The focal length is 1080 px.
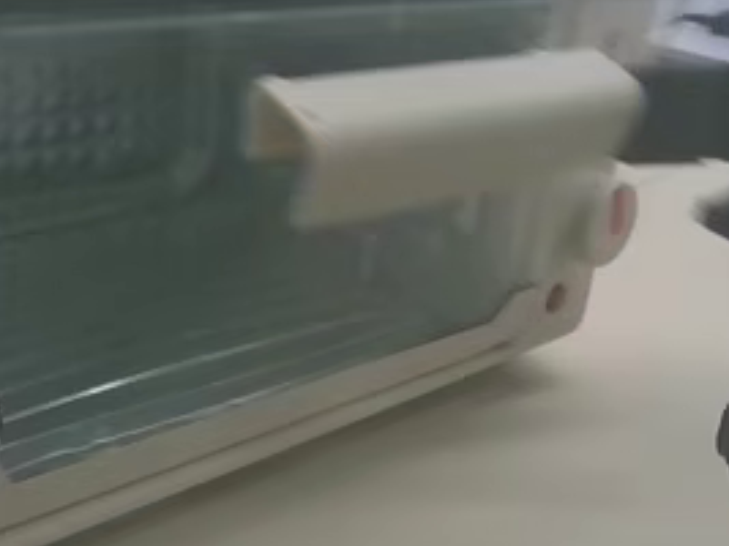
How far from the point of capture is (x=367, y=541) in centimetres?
33.4

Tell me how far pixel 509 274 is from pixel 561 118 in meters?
0.13

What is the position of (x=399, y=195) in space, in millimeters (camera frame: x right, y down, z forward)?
(8, -18, 262)

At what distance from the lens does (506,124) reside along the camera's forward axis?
27.7cm

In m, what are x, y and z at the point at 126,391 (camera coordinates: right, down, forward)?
(-0.070, 0.035, 0.313)

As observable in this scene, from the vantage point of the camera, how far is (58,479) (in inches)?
10.94

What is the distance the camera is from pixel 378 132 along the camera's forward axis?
0.25 metres

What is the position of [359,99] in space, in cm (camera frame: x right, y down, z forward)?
(-0.2, -4.0, 25.5)

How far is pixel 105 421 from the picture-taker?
0.30 metres

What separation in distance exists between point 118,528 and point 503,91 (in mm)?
170

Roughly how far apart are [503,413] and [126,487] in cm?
16.7

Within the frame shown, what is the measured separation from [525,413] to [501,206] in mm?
80

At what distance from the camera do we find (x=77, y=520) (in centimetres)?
28.9

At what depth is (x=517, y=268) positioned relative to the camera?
0.42 meters

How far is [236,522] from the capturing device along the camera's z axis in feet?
1.09

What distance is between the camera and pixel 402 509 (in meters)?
0.35
